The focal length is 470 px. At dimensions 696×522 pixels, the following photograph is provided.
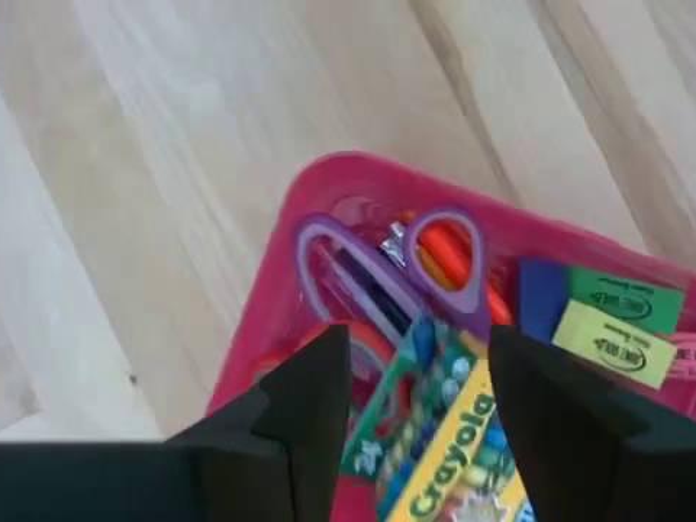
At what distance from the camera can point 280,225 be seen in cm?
17.6

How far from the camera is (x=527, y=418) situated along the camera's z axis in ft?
0.273

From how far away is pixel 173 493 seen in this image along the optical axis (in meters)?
0.037

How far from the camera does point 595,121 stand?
0.663ft

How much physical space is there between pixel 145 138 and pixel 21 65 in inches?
2.73

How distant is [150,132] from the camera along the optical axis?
223 mm

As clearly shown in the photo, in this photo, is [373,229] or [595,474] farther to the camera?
[373,229]

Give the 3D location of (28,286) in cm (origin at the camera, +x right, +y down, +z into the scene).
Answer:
(-14.8, 1.2, 22.7)

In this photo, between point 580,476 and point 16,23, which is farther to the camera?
point 16,23

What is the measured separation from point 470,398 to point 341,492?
3.18 inches

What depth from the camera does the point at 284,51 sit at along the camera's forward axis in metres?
0.217

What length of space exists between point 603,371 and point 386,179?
11.7 cm

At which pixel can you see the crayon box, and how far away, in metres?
(441, 434), 0.154 metres

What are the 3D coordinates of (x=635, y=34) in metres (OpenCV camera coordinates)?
(0.129, -0.102, 0.201)

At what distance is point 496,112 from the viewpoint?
20.7cm

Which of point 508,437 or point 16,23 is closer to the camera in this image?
point 508,437

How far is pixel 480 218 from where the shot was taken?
180 millimetres

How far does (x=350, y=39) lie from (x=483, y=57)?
0.200ft
